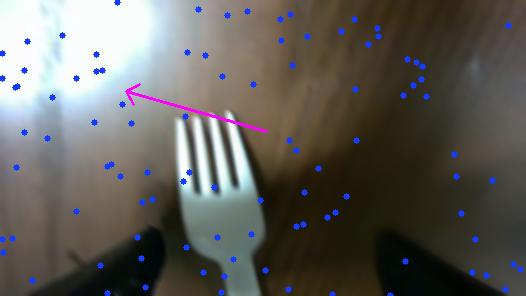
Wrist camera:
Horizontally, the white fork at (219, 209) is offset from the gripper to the left.
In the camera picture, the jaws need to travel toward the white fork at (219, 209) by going up.
